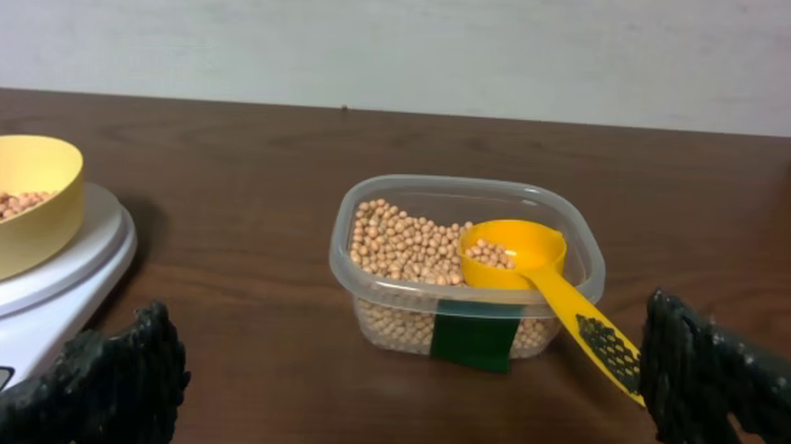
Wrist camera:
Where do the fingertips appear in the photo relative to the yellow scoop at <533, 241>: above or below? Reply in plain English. The fingertips appear below the yellow scoop at <533, 241> in the photo.
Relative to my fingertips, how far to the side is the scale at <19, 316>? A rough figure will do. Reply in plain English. 22 centimetres to the left, more or less.
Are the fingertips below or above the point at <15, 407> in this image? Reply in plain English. The fingertips appear above the point at <15, 407> in the image.
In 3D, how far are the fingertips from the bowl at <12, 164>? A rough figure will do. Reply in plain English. approx 35 centimetres
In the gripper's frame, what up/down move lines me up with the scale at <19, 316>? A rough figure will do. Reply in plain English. The up/down offset of the scale at <19, 316> from the tool axis, in gripper coordinates, is 11 centimetres down.
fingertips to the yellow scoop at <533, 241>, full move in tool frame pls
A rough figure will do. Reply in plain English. Measured from the fingertips in the end effector's frame, the yellow scoop at <533, 241> lies 9 centimetres to the right, 9 centimetres down and 19 centimetres forward.
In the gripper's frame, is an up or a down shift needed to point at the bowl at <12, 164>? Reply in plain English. In the tool frame, the vertical direction toward the bowl at <12, 164> is down.
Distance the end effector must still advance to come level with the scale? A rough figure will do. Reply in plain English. 14 centimetres forward.
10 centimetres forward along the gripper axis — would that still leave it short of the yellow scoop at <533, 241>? yes
